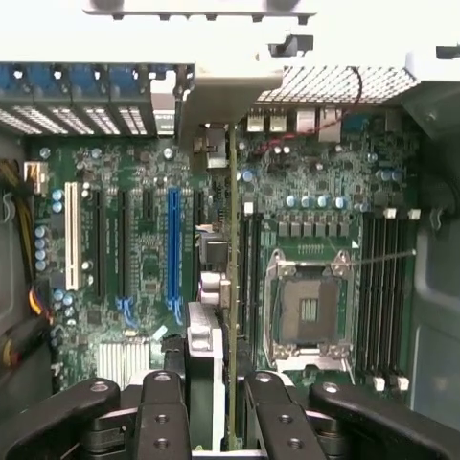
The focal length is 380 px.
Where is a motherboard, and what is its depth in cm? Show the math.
Location: (130, 218)
Opposite edges: (36, 252), (412, 246)
Size in the image = sqrt((412 - 36)**2 + (252 - 246)**2) = 376 px
Physical size ~ 31.4 cm
Distance = focal length * physical size / size in the image = 380 * 31.4 / 376 = 31.7 cm
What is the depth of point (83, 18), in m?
0.318
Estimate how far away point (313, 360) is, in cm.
31.3
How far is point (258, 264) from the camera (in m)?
0.314
